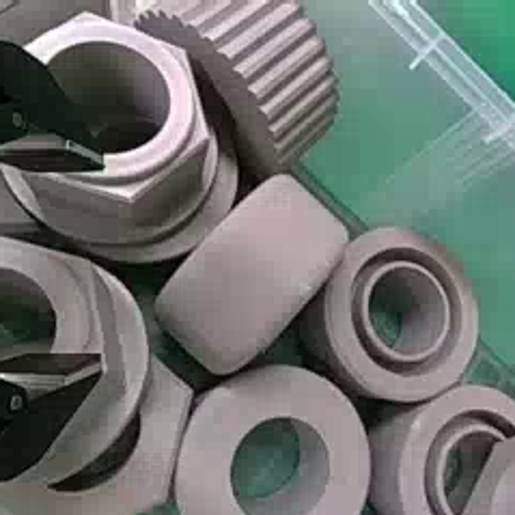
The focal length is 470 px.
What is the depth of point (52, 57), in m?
0.186
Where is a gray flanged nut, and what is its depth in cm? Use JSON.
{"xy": [397, 263], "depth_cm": 27.0}
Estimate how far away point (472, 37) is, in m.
0.406
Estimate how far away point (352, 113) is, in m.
0.255
